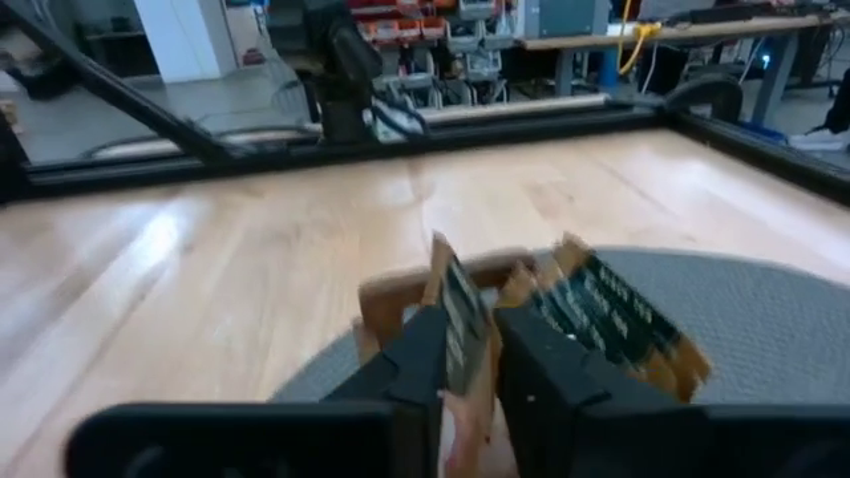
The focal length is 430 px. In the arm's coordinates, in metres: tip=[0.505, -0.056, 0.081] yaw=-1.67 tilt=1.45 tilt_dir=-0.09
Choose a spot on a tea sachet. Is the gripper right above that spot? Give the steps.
Tea sachet: pixel (462, 299)
Where the gripper would land: (471, 361)
Offset right in the image: about -0.001 m
Offset up in the image: about 0.018 m
Image right, in the arm's axes = (cos(yaw), sin(yaw)) = (cos(-1.67), sin(-1.67)) = (-0.099, -0.995)
Image up, in the arm's axes = (-sin(yaw), cos(yaw)) = (0.995, -0.099)
Move = offset right * image right + offset up * image up = -0.001 * (-0.099, -0.995) + 0.018 * (0.995, -0.099) = (0.018, -0.001) m
Target = tip + move = (0.505, -0.056) + (0.018, -0.001) = (0.523, -0.057) m
Length of the move = sqrt(0.018^2 + (-0.001)^2) = 0.018 m
Lined up (within 0.02 m)? 0.018 < 0.02, so yes
